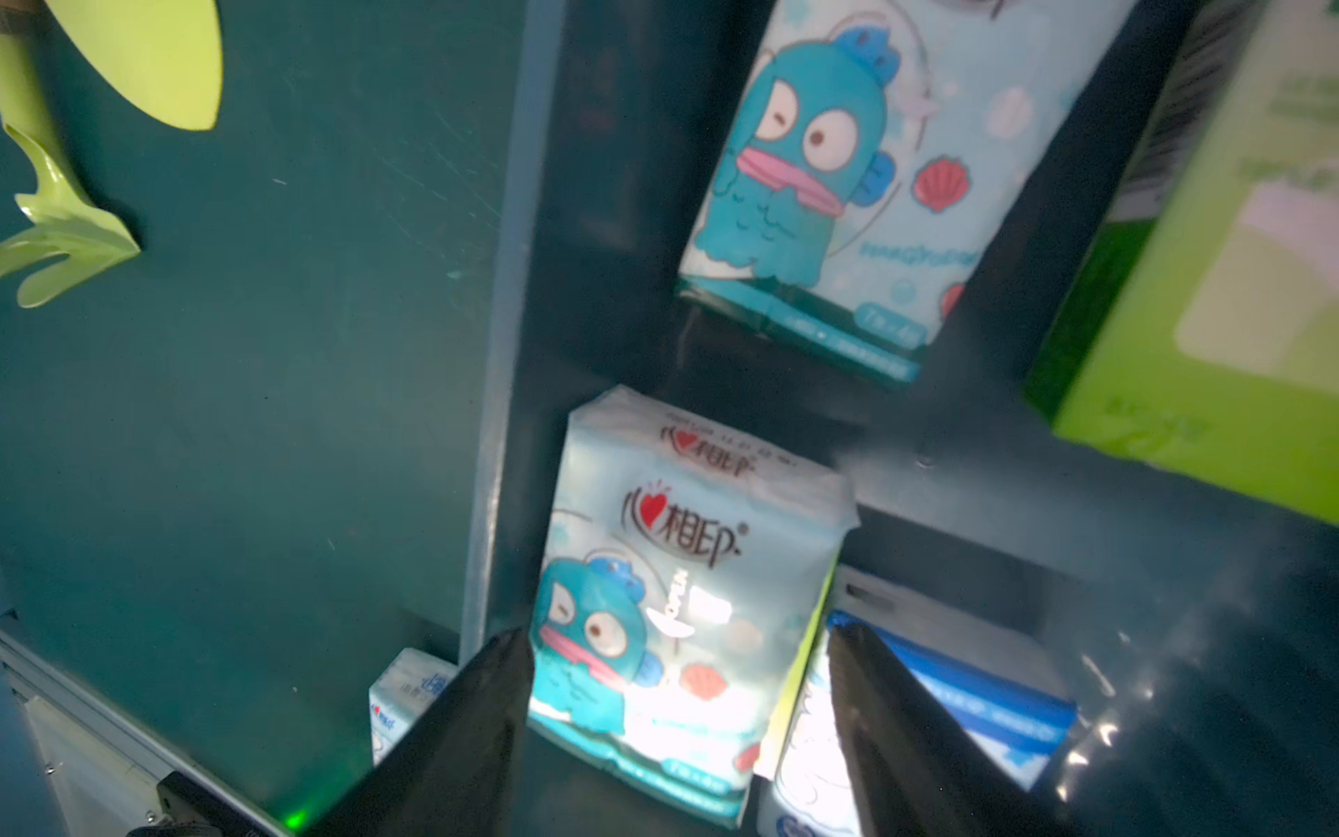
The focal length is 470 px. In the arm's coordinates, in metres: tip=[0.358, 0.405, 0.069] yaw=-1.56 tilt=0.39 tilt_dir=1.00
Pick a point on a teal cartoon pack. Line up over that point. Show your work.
Teal cartoon pack: at (904, 106)
Where the gripper would land: (671, 666)
Offset right in the picture: about 0.034 m
Offset up in the picture: about 0.098 m
Picture right, in the arm's axes = (cos(yaw), sin(yaw)) = (cos(-1.56), sin(-1.56)) = (0.011, -1.000)
Picture up, in the arm's axes = (-sin(yaw), cos(yaw)) = (1.000, 0.011)
Move = offset right * picture right + offset up * picture up = 0.034 * (0.011, -1.000) + 0.098 * (1.000, 0.011) = (0.098, -0.033) m
Goal = tip + move = (0.358, 0.405) + (0.098, -0.033) = (0.456, 0.372) m
Length of the move = sqrt(0.098^2 + (-0.033)^2) = 0.103 m
Lined up to begin with (within 0.02 m)? 0.103 >= 0.02, so no
